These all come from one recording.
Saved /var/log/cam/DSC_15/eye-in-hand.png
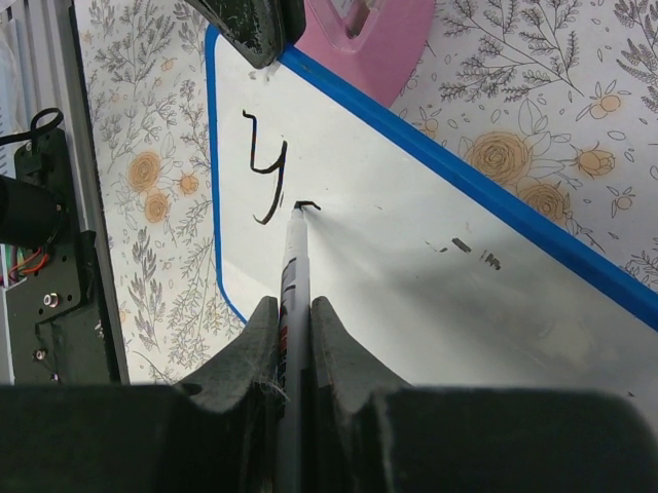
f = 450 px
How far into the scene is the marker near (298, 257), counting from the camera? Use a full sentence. The distance between the camera and the marker near (298, 257) comes out to 0.159 meters.
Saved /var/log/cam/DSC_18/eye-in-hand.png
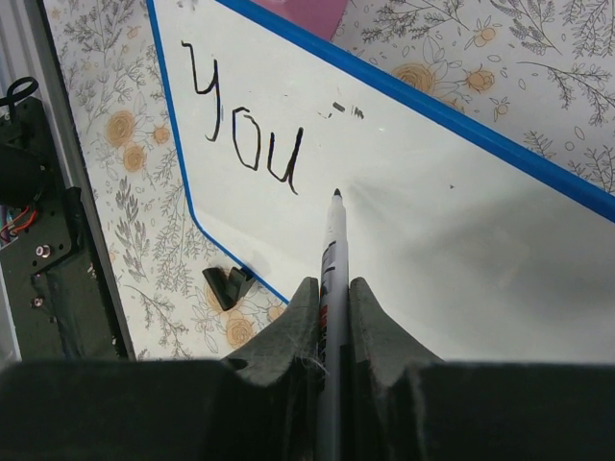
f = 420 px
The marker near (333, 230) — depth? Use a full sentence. The distance between the lens and the marker near (333, 230) is 0.167 meters.
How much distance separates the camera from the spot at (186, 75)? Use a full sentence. Along the camera's viewing axis, the spot at (186, 75) is 0.236 meters out.
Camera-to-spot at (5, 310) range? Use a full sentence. From the lens, the spot at (5, 310) is about 0.480 meters away.
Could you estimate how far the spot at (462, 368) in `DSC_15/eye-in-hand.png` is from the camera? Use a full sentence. The spot at (462, 368) in `DSC_15/eye-in-hand.png` is at a depth of 0.171 meters.
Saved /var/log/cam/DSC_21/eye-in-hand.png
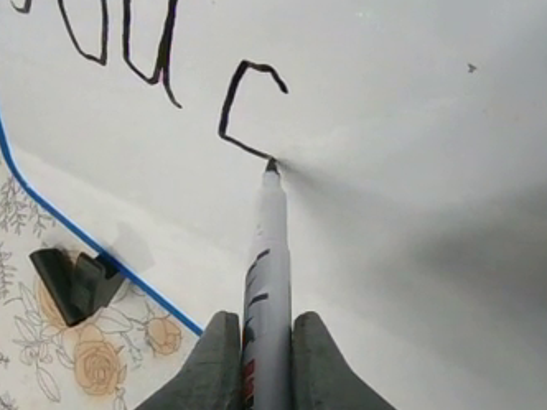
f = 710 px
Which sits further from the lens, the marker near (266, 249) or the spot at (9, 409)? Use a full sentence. Checking the spot at (9, 409) against the marker near (266, 249), the farther from the camera turns out to be the spot at (9, 409).
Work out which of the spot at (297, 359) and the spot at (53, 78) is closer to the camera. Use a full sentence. For the spot at (297, 359) versus the spot at (53, 78), closer to the camera is the spot at (297, 359).
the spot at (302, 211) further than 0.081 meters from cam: yes
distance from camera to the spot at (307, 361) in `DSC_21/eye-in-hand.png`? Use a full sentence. The distance between the camera and the spot at (307, 361) in `DSC_21/eye-in-hand.png` comes out to 0.111 meters.
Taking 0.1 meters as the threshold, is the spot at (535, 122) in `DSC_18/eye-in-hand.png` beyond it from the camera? yes
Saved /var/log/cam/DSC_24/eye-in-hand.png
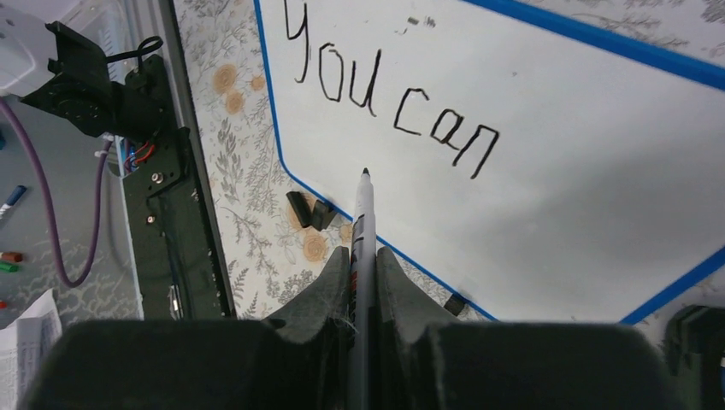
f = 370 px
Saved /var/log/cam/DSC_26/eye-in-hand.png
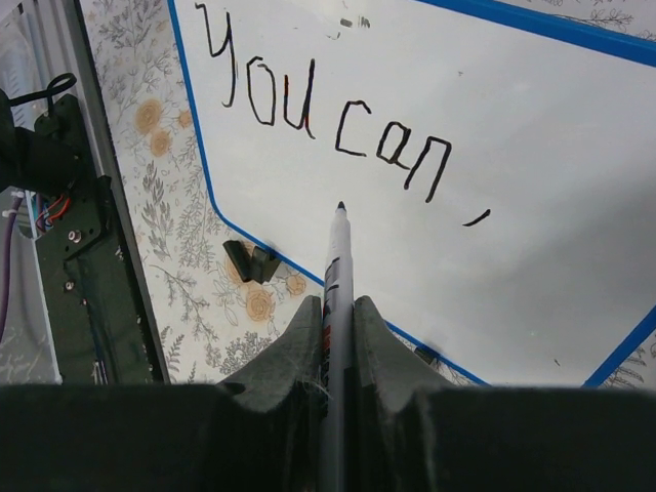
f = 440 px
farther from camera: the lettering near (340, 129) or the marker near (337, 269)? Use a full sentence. Of the lettering near (340, 129) and the marker near (337, 269), the one with the larger depth is the lettering.
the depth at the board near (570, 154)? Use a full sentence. From the lens, the board near (570, 154) is about 0.164 meters away.
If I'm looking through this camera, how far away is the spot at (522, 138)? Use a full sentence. From the lens, the spot at (522, 138) is about 0.173 meters away.
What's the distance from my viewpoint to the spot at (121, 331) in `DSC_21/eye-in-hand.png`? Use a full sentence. The distance between the camera and the spot at (121, 331) in `DSC_21/eye-in-hand.png` comes out to 0.341 meters.
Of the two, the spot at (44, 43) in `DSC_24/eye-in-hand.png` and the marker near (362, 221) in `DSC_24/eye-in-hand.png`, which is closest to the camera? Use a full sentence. In the depth comparison of the spot at (44, 43) in `DSC_24/eye-in-hand.png` and the marker near (362, 221) in `DSC_24/eye-in-hand.png`, the closer one is the marker near (362, 221) in `DSC_24/eye-in-hand.png`.
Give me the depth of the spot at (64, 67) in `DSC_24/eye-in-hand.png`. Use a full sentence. The spot at (64, 67) in `DSC_24/eye-in-hand.png` is at a depth of 0.355 meters.
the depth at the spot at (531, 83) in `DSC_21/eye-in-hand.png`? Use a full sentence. The spot at (531, 83) in `DSC_21/eye-in-hand.png` is at a depth of 0.132 meters.
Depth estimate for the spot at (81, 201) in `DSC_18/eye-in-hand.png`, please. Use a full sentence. The spot at (81, 201) in `DSC_18/eye-in-hand.png` has a depth from the camera of 0.464 meters.
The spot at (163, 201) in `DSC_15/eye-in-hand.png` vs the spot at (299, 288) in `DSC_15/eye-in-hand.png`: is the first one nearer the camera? no
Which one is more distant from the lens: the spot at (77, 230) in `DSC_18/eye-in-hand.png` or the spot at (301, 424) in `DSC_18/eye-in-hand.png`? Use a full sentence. Depth comparison of the spot at (77, 230) in `DSC_18/eye-in-hand.png` and the spot at (301, 424) in `DSC_18/eye-in-hand.png`: the farther is the spot at (77, 230) in `DSC_18/eye-in-hand.png`.
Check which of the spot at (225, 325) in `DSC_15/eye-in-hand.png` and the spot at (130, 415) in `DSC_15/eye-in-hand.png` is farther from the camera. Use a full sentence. Measured from the camera, the farther of the spot at (225, 325) in `DSC_15/eye-in-hand.png` and the spot at (130, 415) in `DSC_15/eye-in-hand.png` is the spot at (225, 325) in `DSC_15/eye-in-hand.png`.
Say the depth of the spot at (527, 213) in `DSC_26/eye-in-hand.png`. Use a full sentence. Judging by eye, the spot at (527, 213) in `DSC_26/eye-in-hand.png` is 0.191 meters from the camera.
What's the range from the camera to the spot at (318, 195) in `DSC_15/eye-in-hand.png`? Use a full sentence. The spot at (318, 195) in `DSC_15/eye-in-hand.png` has a depth from the camera of 0.177 meters.
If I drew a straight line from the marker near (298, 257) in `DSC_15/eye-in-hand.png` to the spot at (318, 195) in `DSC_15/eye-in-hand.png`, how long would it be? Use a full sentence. Between the marker near (298, 257) in `DSC_15/eye-in-hand.png` and the spot at (318, 195) in `DSC_15/eye-in-hand.png`, the distance is 0.031 meters.
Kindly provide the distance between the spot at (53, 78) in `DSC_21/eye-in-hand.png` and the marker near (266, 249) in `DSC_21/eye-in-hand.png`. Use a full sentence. The direct distance between the spot at (53, 78) in `DSC_21/eye-in-hand.png` and the marker near (266, 249) in `DSC_21/eye-in-hand.png` works out to 0.131 meters.
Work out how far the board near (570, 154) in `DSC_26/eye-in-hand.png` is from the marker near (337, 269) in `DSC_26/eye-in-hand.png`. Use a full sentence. In the real scene, the board near (570, 154) in `DSC_26/eye-in-hand.png` and the marker near (337, 269) in `DSC_26/eye-in-hand.png` are separated by 0.098 meters, point to point.
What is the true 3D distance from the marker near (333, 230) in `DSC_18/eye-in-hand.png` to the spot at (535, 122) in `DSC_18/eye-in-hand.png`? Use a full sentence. As the crow flies, the marker near (333, 230) in `DSC_18/eye-in-hand.png` to the spot at (535, 122) in `DSC_18/eye-in-hand.png` is 0.220 meters.
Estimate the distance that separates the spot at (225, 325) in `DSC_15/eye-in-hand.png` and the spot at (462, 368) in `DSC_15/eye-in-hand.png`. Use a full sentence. The distance separating the spot at (225, 325) in `DSC_15/eye-in-hand.png` and the spot at (462, 368) in `DSC_15/eye-in-hand.png` is roughly 0.223 meters.
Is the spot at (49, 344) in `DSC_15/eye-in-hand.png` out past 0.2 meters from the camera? yes
